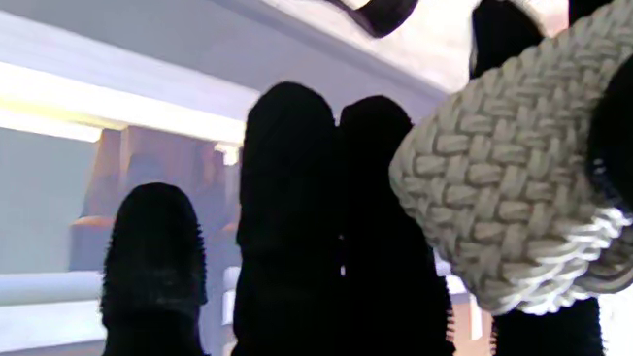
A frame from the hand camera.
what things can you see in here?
black gripper fingers, a light beige braided strap that looks like a rolled belt, a dark curved thing at the top, and blurry brownish shapes behind.

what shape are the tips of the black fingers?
rounded

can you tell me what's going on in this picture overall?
it's a close-up from a gripper camera, with dark, rounded fingers reaching up from the bottom. a woven item is on the right, close to the fingers. the background is bright and blurry, with pale surfaces and some brownish shapes.

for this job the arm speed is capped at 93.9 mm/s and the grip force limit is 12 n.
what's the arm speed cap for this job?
93.9 mm/s

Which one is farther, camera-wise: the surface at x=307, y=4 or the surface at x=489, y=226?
The surface at x=307, y=4.

